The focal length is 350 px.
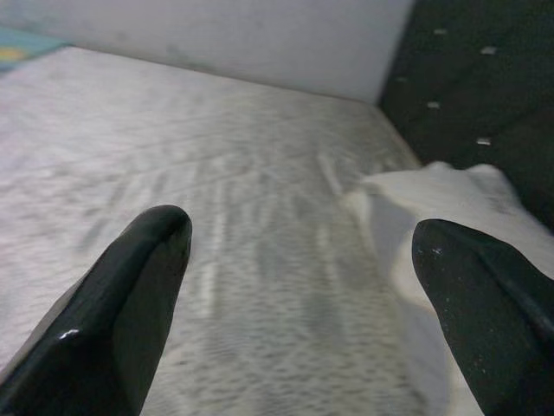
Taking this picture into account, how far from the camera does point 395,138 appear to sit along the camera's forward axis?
120.2 cm

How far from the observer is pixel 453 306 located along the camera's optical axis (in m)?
0.08

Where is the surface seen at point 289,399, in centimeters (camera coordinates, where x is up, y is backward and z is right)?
(-23.4, -43.0, 0.9)

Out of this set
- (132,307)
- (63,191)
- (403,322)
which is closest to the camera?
(132,307)

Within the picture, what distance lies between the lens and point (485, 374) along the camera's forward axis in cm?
7.2

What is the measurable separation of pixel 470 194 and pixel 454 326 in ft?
1.96

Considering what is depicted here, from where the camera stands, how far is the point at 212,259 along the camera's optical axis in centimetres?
58.5

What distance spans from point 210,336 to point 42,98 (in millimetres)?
828

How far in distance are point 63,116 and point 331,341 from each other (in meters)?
0.82

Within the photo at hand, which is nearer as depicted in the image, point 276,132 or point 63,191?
point 63,191

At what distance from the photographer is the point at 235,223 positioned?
67.3 cm

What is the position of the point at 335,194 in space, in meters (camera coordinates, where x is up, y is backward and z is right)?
(0.032, -0.843, 0.128)

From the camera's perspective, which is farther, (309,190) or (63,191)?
(309,190)

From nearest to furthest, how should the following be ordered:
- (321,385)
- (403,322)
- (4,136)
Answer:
(321,385), (403,322), (4,136)

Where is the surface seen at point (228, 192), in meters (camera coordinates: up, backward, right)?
(0.032, -0.750, -0.113)

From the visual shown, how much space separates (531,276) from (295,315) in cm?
49.0

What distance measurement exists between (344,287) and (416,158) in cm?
64.5

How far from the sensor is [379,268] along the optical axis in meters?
0.62

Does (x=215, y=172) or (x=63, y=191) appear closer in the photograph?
(x=63, y=191)

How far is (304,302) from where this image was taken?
55.8 centimetres

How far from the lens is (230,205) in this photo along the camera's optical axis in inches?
28.13

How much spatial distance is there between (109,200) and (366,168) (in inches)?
25.82

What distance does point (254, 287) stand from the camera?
558mm
